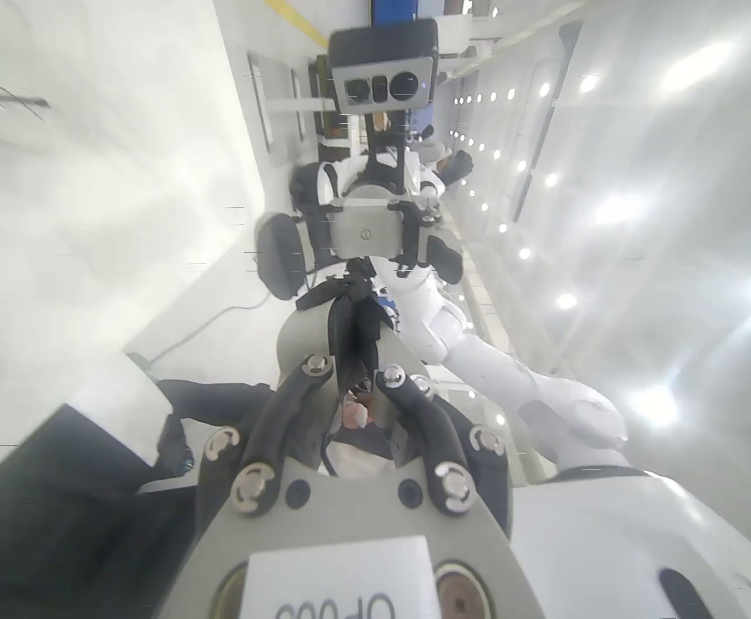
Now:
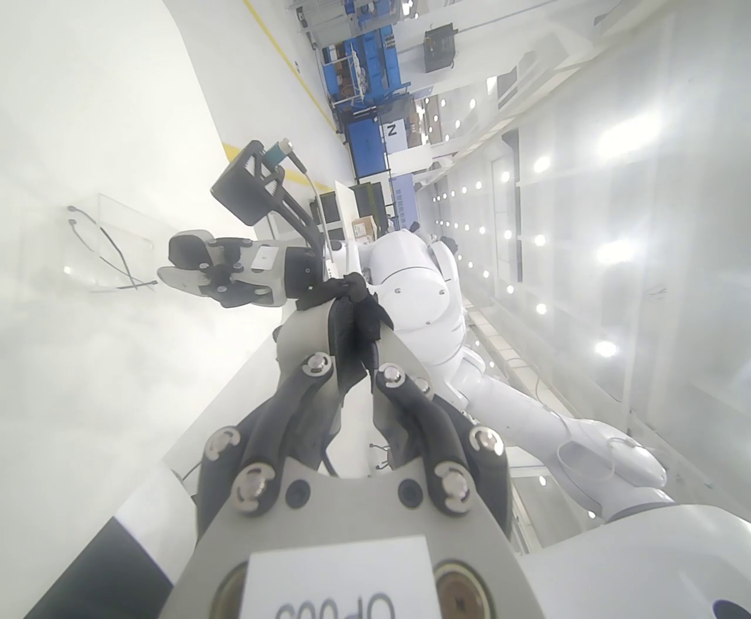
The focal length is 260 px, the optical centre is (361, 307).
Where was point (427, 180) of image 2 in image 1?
[454, 72]
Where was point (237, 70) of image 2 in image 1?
out of view
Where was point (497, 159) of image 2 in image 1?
[542, 63]
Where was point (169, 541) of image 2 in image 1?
[133, 424]
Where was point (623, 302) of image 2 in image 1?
[601, 262]
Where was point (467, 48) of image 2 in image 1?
out of view
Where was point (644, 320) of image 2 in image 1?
[611, 282]
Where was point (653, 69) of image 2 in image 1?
out of view
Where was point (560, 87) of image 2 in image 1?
out of view
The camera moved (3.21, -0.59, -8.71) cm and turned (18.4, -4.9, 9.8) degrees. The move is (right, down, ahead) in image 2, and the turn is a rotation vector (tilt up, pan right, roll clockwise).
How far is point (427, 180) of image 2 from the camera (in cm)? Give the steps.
In image 1: (454, 72)
Lens distortion: small
Without the rotation = (454, 72) rotated by (-18.4, 4.9, -9.8) degrees = (430, 178)
Disparity in x = 430 - 427 = 3 px, too small to triangulate
Estimated depth: about 607.6 cm
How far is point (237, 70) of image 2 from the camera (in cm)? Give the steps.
In image 1: out of view, so can't triangulate
Estimated depth: about 193.4 cm
